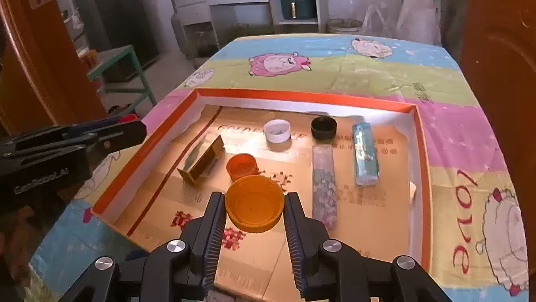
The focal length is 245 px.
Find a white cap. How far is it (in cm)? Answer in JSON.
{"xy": [277, 130], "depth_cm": 27.9}
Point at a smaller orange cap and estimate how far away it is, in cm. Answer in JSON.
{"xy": [242, 166], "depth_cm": 24.3}
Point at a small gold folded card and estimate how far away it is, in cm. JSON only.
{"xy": [204, 163], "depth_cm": 25.8}
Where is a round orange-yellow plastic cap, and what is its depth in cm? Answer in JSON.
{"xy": [255, 202], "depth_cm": 11.8}
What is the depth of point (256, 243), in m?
0.190
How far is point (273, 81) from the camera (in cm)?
39.3
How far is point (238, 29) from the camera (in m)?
1.954
